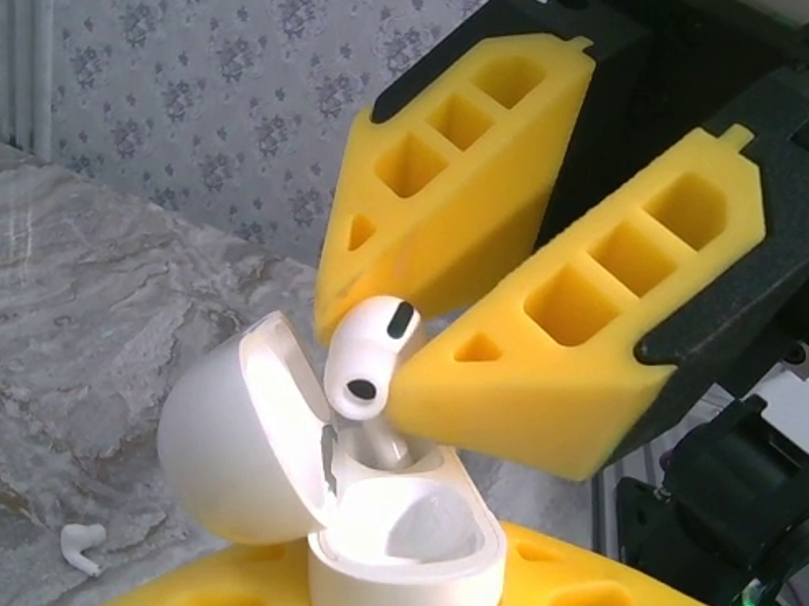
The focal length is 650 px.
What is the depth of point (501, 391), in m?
0.091
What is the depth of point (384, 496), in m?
0.079
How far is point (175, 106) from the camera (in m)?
0.731
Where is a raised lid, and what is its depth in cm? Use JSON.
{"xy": [224, 452], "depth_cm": 6.0}
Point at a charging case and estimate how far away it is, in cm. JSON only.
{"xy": [397, 598], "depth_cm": 6.0}
